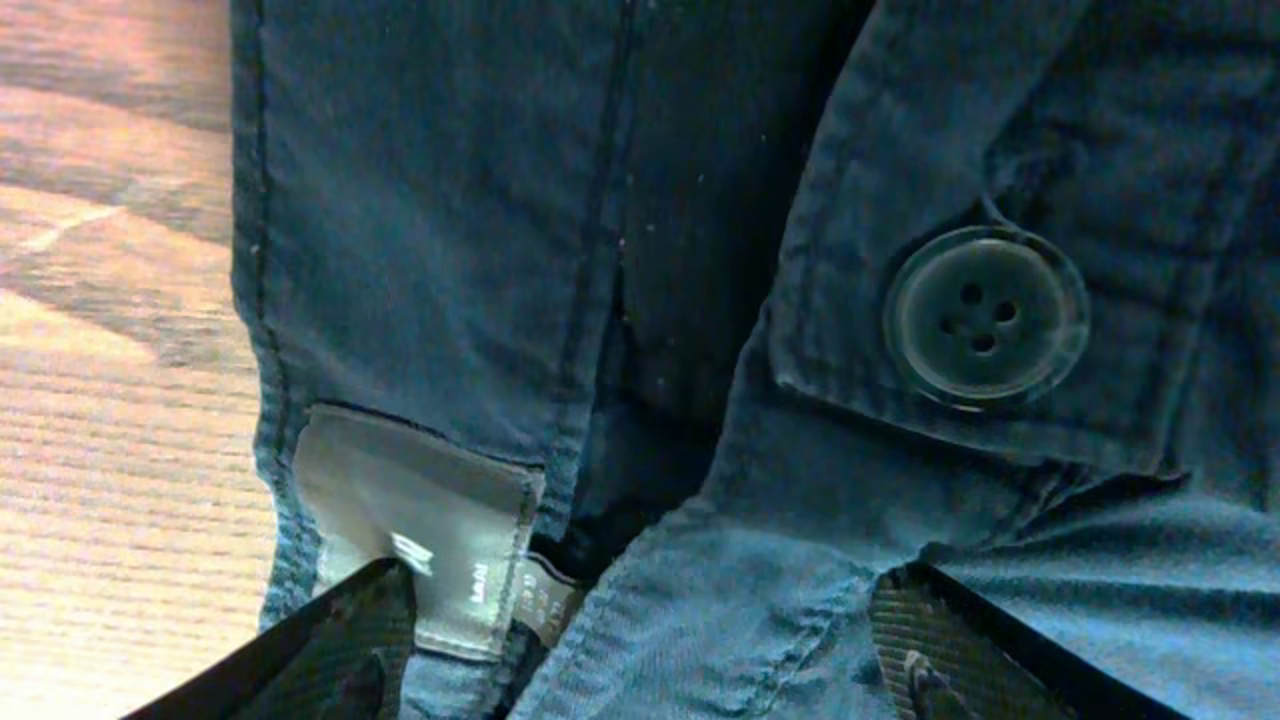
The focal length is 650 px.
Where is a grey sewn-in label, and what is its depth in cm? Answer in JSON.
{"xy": [419, 541], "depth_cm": 8.9}
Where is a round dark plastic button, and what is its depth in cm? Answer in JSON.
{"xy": [985, 319], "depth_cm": 7.0}
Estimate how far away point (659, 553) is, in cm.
8.8
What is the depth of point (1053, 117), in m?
0.063
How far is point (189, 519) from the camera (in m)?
0.096
